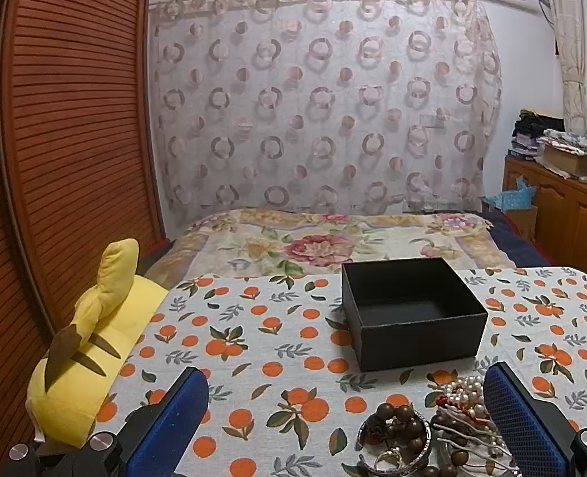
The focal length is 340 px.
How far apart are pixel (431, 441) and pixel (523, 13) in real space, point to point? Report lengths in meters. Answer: 2.77 m.
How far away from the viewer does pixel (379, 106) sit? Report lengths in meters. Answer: 2.04 m.
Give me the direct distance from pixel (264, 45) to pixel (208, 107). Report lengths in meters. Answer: 0.53 m.
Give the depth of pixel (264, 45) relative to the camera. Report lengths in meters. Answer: 1.95 m.
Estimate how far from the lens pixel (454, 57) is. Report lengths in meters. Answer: 1.85 m.
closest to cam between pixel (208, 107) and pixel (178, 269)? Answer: Pixel (178, 269).
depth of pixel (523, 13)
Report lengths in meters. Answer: 1.66 m.
